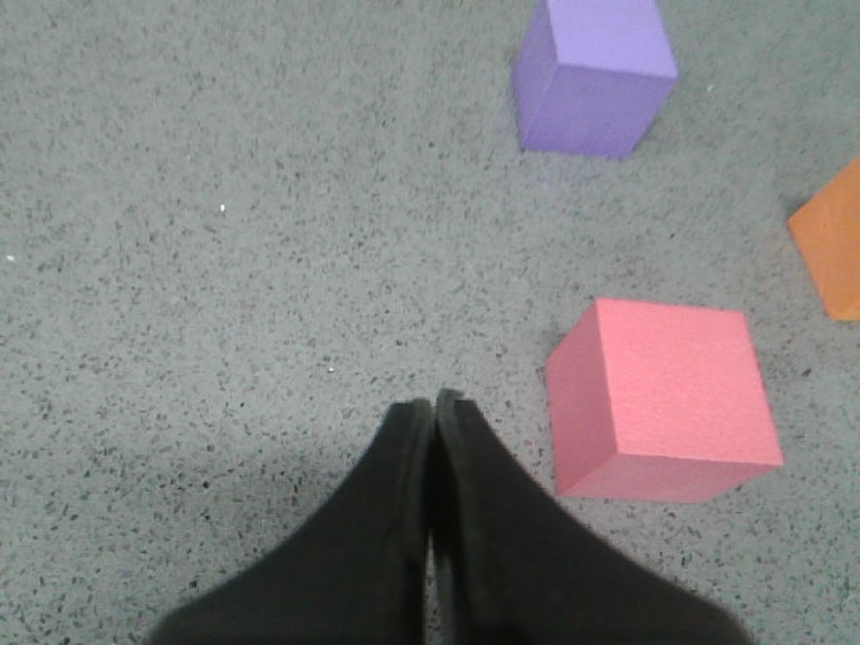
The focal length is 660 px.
Would the orange cube @ (x=825, y=227) need a longer hook than the pink-red cube @ (x=661, y=417) to pull it in to the camera?
Yes.

To stop the orange cube @ (x=825, y=227) from being pushed sideways into the purple cube @ (x=595, y=73), which side of the orange cube @ (x=825, y=227) should a stopper go on, right or left, as the camera sees it?
Left.

Would denying that the orange cube @ (x=825, y=227) is to the right of the purple cube @ (x=595, y=73) be a mistake?
Yes.

With columns numbered from the right edge, is the column shift that would bring the pink-red cube @ (x=661, y=417) to the centre positive or negative?
Positive.

Using the usual image convention with the origin at the top-left corner, which has a smaller row index: the pink-red cube @ (x=661, y=417) or the orange cube @ (x=825, y=227)?
The orange cube.

